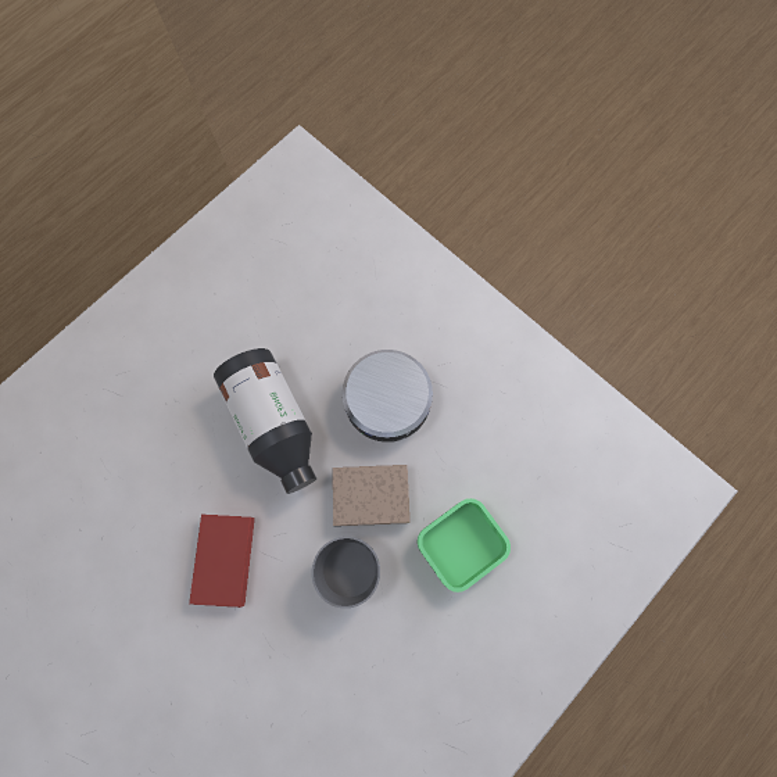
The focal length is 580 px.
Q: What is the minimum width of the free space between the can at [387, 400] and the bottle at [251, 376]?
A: ~0.037 m.
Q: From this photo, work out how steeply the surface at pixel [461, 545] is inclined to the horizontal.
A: ~0 degrees.
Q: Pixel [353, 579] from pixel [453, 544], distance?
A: ~0.097 m.
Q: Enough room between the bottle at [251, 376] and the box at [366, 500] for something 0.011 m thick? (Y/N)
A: Y.
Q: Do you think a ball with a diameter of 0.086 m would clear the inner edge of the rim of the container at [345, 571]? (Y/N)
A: N.
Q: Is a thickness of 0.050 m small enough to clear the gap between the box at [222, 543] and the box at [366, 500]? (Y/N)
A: Y.
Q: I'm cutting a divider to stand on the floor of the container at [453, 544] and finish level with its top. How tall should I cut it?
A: ~0.022 m.
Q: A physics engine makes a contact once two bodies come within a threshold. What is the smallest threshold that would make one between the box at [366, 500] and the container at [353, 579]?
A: ~0.011 m.
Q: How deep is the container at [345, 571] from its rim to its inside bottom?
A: ~0.041 m.
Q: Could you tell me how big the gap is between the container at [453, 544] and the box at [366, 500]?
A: ~0.013 m.
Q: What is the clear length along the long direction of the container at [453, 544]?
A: ~0.063 m.
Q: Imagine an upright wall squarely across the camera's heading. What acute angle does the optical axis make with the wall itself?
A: ~15 degrees.
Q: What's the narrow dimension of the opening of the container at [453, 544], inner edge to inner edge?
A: ~0.056 m.
